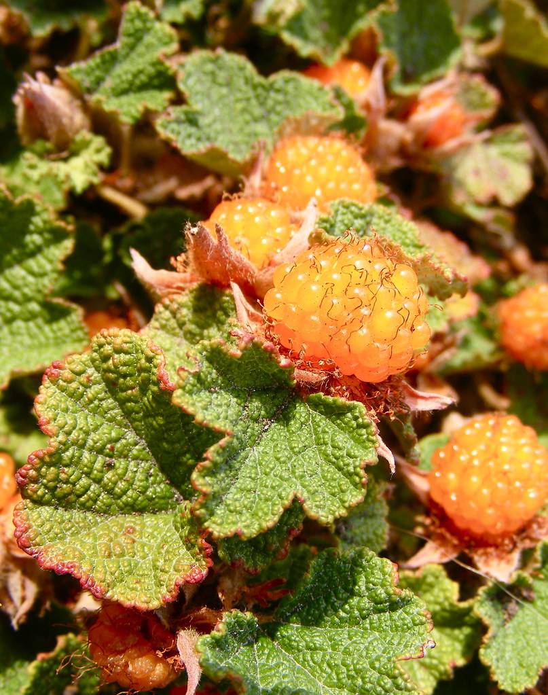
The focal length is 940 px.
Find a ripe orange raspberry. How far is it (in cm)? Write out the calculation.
Position in the image: (348, 309)
Endpoints: (269, 290), (429, 331)
Size in the image = sqrt((429 - 269)**2 + (331 - 290)**2) = 165 px
Actual size ~ 1.6 cm
Distance = focal length * actual size / size in the image = 940 * 1.6 / 165 = 9.1 cm
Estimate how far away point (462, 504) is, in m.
0.105
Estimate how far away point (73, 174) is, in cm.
11.7
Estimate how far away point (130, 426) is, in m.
0.096
